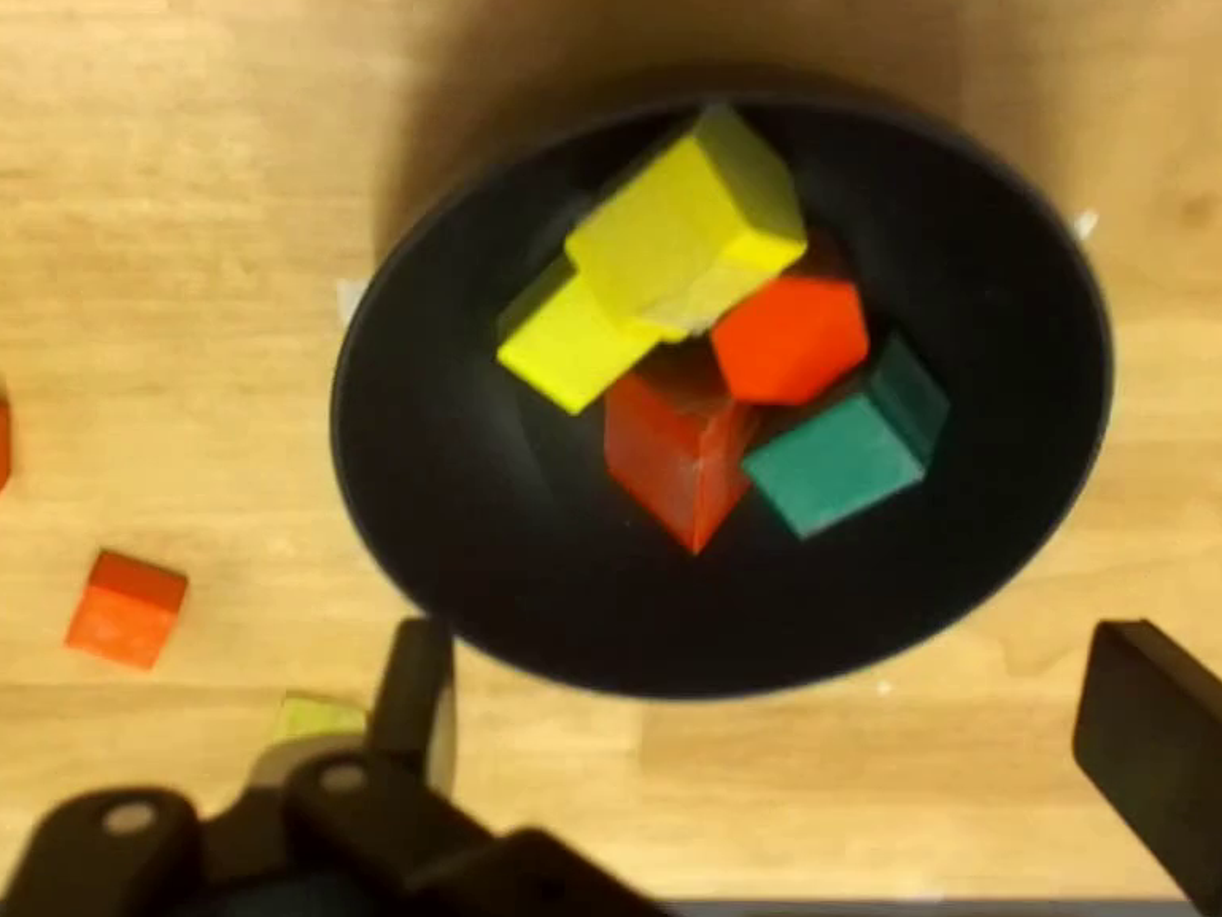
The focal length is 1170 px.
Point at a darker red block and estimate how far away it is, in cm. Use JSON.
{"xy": [674, 445], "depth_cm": 29.7}
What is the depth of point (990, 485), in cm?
29.0
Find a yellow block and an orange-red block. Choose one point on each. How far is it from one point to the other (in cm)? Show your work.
Yellow block: at (661, 248), depth ≈ 25.4 cm
Orange-red block: at (795, 339), depth ≈ 27.7 cm
Offset in the image plane ≈ 3.7 cm
Depth offset = 27.7 − 25.4 = 2.3 cm
Distance = √(offset in the image plane² + depth offset²) = √(3.7² + 2.3²) = 4.4 cm
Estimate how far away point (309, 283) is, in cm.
30.2
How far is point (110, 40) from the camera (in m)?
0.260
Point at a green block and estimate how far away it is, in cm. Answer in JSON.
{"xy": [838, 458], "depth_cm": 28.8}
